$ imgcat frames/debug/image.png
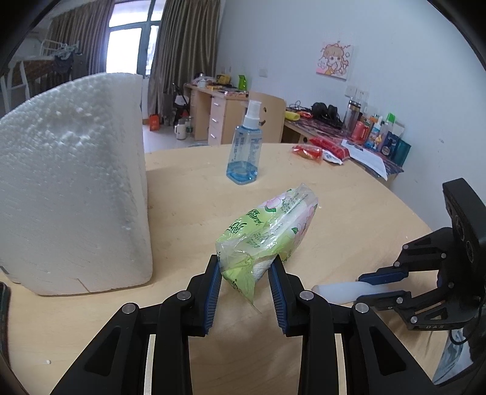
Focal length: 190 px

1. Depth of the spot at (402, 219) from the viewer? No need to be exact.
31 cm
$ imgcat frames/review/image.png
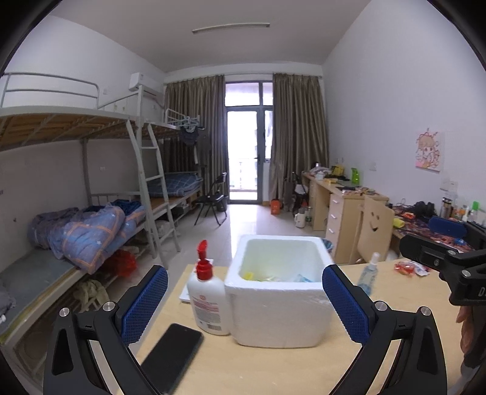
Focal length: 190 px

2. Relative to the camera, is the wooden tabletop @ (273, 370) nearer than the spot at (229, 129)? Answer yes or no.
Yes
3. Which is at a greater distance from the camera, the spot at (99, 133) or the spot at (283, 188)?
The spot at (283, 188)
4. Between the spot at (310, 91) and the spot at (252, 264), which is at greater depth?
The spot at (310, 91)
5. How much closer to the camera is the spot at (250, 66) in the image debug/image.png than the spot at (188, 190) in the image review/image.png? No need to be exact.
124 cm
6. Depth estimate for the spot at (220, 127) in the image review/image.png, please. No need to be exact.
335 cm
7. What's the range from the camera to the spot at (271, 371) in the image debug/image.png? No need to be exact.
10 cm
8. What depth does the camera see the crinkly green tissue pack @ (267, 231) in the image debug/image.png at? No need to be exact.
11 cm
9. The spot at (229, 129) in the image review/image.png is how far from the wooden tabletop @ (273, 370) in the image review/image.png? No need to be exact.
383 cm
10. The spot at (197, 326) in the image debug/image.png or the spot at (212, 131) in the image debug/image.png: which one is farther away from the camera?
The spot at (212, 131) in the image debug/image.png
